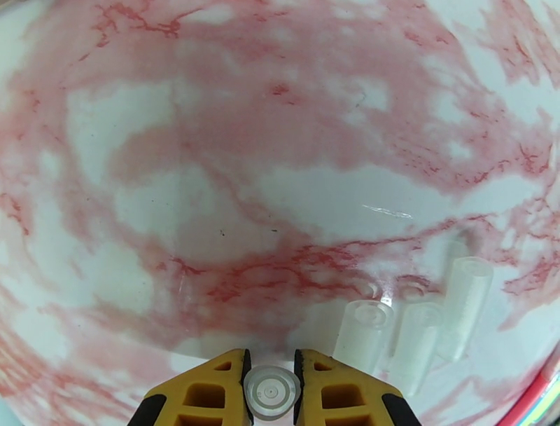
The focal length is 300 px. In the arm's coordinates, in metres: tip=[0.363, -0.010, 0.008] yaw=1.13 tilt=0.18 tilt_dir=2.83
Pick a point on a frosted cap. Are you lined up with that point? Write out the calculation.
Frosted cap: at (271, 388)
Going straight down, the gripper lands at: (281, 362)
Error right in the picture ≈ -0.003 m
Error up in the picture ≈ 0.009 m (measured parallel to the ground, though from here the point appears below the landing spot)
Picture right, in the arm's axes = (cos(yaw), sin(yaw)) = (cos(1.13), sin(1.13)) = (0.427, 0.904)
Picture up, in the arm's axes = (-sin(yaw), cos(yaw)) = (-0.904, 0.427)
Move = error right × picture right + error up × picture up = -0.003 × (0.427, 0.904) + 0.009 × (-0.904, 0.427) = (-0.009, 0.001) m
New position = tip + move = (0.363, -0.010) + (-0.009, 0.001) = (0.354, -0.009) m
Length of the move = √((-0.009)² + 0.001²) = 0.009 m
Lined up (within 0.02 m)? 0.009 < 0.02, so yes
